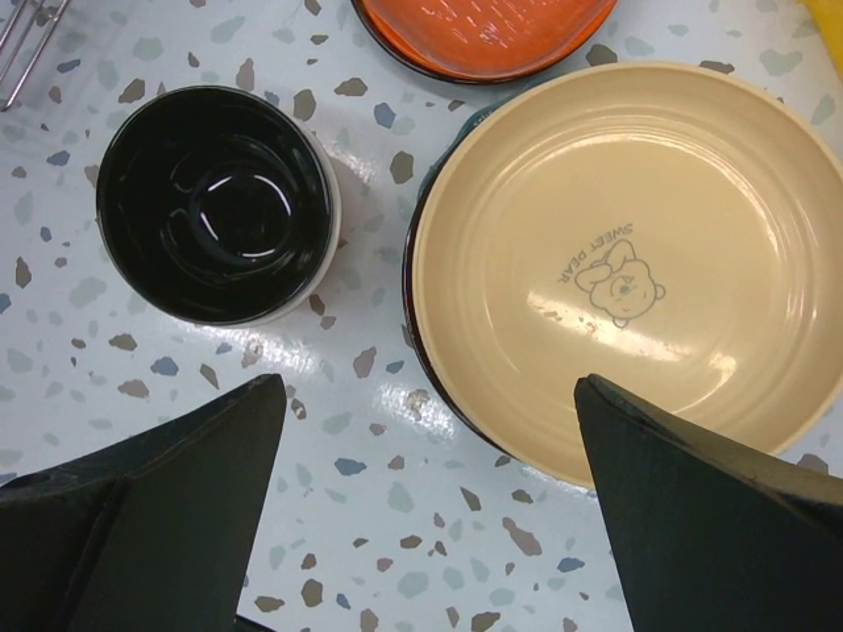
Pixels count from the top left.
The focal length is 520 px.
Input: Verify: width of the black bowl seen at (x=217, y=194) > 210mm? Write 1 for yes and 0 for no.
Output: 0
Input: Compute the norm of the vector from the black bowl seen at (x=217, y=194) to the tan plate seen at (x=634, y=227). Give it in mm. Just the number.
Output: 222
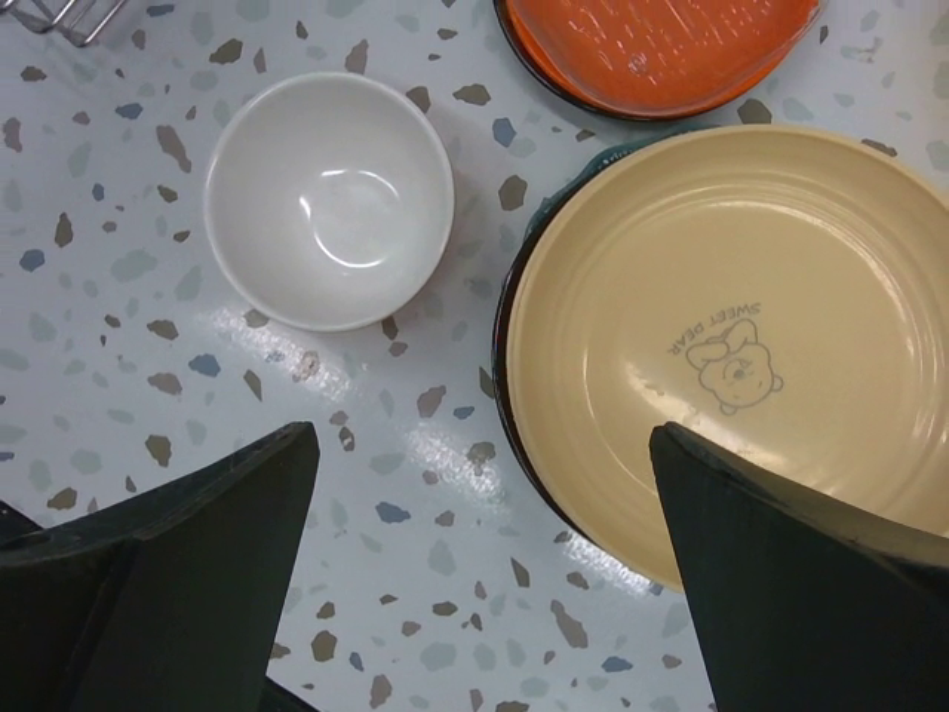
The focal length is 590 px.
Input: Verify: width of the white bowl > 80mm? Write 1 for yes and 0 for no.
Output: 1
Input: Compute the norm of the vector from the white bowl seen at (x=331, y=189) to the cream plate seen at (x=739, y=285). Give it in mm. Just the number.
Output: 214
